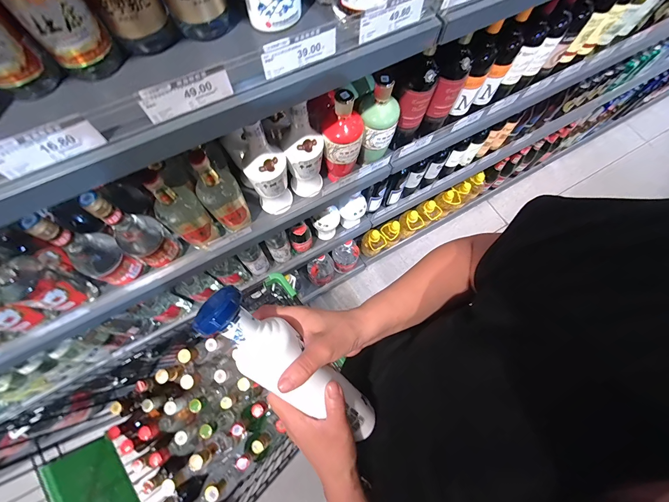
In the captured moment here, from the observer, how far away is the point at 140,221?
1.785ft

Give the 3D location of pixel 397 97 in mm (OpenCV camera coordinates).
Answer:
(132, -322, 616)

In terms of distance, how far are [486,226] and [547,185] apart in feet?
1.534

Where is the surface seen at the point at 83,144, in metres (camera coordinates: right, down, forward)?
(-0.276, -0.117, 0.323)

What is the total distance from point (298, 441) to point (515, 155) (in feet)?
4.807

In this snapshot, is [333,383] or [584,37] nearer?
[333,383]

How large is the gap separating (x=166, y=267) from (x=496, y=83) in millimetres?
879

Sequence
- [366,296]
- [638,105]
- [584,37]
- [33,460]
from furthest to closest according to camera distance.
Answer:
[638,105] → [366,296] → [584,37] → [33,460]

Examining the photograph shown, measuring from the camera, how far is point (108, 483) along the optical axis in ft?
2.335

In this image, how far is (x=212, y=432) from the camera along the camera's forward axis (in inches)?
27.83

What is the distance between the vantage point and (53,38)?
31.3cm

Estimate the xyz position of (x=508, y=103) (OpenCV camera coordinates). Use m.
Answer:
(0.482, -0.410, 0.815)

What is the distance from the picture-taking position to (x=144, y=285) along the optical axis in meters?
0.616

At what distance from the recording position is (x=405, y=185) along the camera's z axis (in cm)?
101.0

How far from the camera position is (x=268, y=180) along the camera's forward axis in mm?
568

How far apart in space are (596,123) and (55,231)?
2.232 metres

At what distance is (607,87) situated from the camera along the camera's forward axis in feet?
3.910

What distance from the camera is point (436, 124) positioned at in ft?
2.408

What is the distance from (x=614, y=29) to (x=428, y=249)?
1012 millimetres

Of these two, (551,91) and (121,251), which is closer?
(121,251)

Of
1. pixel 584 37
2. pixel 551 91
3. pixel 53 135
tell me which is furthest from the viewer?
pixel 551 91

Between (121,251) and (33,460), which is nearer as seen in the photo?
(121,251)

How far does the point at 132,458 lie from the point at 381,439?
0.801 metres
